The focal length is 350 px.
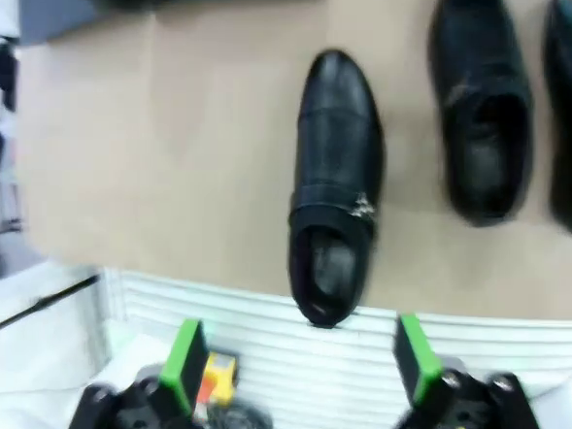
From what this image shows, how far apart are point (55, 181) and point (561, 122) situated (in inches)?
26.92

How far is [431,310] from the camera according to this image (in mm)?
382

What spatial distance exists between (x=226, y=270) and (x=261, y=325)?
209 mm

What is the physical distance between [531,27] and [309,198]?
12.53 inches

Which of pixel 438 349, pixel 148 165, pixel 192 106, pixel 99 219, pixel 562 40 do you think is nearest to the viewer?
pixel 562 40

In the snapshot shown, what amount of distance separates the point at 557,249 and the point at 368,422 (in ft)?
1.568

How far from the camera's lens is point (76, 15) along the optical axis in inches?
13.32

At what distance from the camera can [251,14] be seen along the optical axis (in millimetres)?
357

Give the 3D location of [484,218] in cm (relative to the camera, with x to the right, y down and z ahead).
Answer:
(16.6, 0.3, 26.5)

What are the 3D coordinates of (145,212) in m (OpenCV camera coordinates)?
(-0.188, -0.004, 0.447)

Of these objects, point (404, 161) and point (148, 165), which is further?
point (148, 165)

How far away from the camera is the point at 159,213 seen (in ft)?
1.447

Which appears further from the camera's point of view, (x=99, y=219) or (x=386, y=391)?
(x=386, y=391)

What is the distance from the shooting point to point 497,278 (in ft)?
1.162

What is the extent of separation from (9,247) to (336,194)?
8.093 feet

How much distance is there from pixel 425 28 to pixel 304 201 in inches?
8.93

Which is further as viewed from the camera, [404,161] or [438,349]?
[438,349]

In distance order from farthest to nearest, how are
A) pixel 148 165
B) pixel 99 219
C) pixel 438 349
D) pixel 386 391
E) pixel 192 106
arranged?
pixel 386 391
pixel 438 349
pixel 99 219
pixel 148 165
pixel 192 106

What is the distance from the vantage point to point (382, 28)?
329mm

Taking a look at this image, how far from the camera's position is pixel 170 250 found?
44.9 cm

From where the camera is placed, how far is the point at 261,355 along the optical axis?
0.614 meters

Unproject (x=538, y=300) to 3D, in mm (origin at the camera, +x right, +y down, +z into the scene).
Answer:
(308, 103, 345)

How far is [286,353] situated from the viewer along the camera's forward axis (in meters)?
0.600
